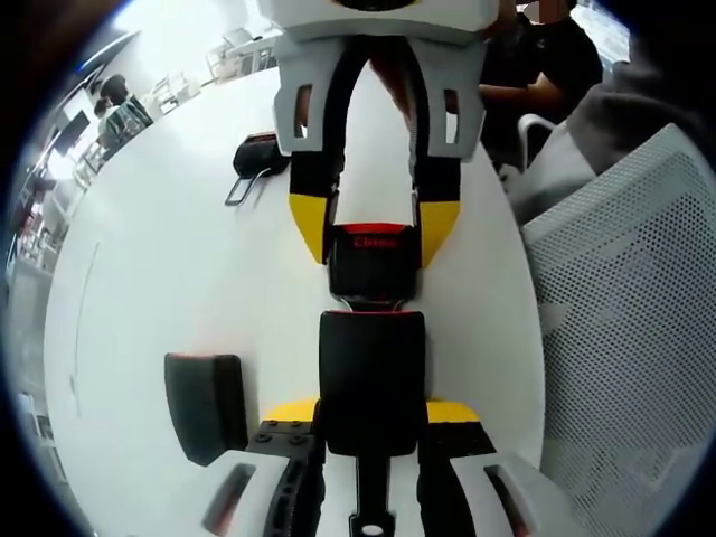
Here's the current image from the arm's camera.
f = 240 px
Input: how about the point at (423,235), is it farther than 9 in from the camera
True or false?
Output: False
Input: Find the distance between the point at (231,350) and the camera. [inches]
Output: 5
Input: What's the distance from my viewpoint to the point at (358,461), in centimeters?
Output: 9
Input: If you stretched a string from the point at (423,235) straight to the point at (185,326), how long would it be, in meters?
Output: 0.17
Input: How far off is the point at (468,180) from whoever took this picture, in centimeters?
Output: 17
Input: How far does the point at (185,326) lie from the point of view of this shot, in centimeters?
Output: 13
